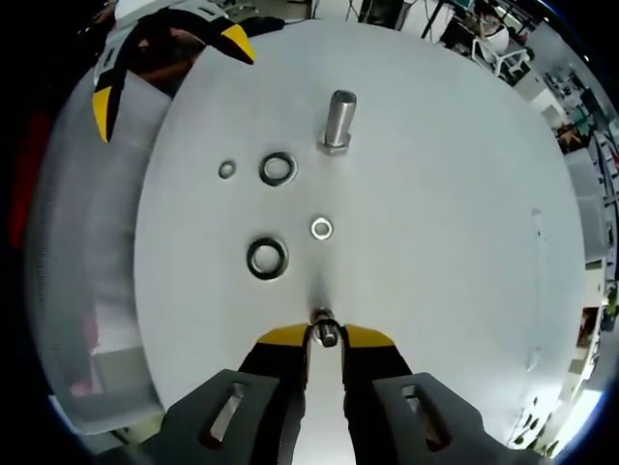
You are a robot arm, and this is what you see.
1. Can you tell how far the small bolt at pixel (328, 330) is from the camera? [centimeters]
Approximately 12 centimeters
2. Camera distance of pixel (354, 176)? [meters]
Approximately 0.18 meters
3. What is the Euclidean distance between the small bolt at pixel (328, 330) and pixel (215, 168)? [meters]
Approximately 0.18 meters
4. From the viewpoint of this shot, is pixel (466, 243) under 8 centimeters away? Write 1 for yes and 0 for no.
0
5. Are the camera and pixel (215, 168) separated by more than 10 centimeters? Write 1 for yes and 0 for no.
1
